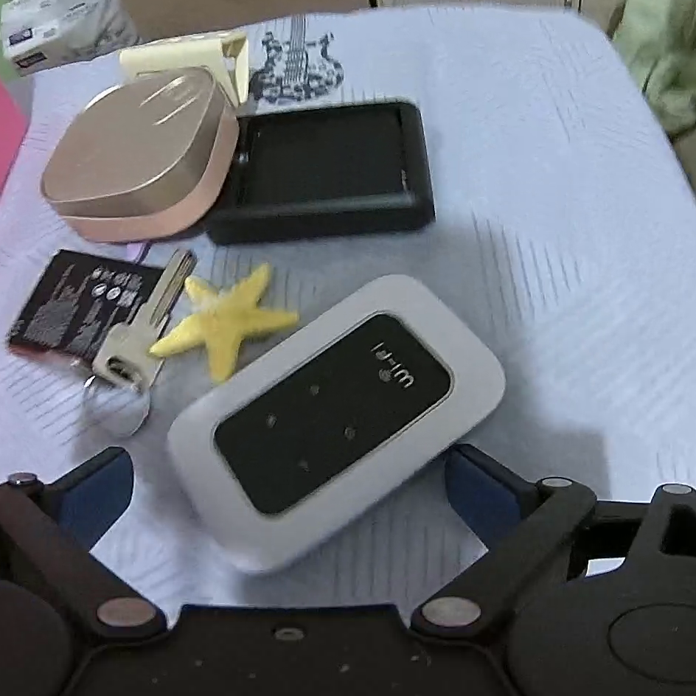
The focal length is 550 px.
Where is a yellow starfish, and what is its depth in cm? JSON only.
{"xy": [223, 319], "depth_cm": 17.6}
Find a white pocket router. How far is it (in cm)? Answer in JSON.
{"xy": [322, 425], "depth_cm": 14.5}
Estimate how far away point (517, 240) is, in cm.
17.7
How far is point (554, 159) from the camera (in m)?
0.191
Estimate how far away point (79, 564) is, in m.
0.067
